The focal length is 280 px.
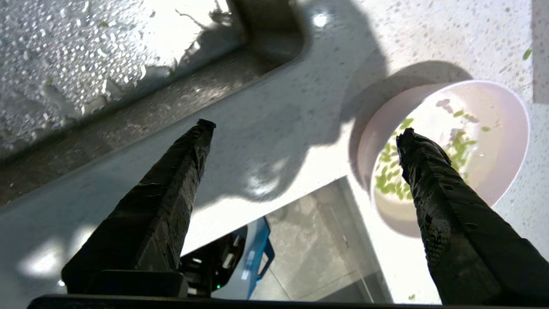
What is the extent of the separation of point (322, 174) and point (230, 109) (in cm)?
10.4

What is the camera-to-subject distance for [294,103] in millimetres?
224

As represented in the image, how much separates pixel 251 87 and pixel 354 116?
9.5 centimetres

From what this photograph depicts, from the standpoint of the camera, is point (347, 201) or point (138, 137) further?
point (347, 201)

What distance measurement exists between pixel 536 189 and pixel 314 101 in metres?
0.325

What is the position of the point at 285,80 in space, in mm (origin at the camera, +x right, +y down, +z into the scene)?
(6, -61, 214)

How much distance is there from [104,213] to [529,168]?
0.444 metres

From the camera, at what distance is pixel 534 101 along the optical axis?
0.911 ft

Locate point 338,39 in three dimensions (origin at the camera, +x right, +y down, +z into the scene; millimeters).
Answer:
(47, -92, 213)

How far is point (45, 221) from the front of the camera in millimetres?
208

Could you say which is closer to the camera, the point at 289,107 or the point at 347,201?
the point at 289,107

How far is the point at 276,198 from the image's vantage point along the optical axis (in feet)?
0.834

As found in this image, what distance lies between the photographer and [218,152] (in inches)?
8.77

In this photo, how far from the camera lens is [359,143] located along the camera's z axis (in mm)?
252

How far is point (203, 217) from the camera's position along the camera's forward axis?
24.1 cm

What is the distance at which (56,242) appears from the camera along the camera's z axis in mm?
216

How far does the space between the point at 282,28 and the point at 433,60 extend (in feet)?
0.443

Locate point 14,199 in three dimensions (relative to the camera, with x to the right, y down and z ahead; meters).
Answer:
(-0.196, 0.030, 0.204)

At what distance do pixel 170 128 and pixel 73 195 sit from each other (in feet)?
0.289

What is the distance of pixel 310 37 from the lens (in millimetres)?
207
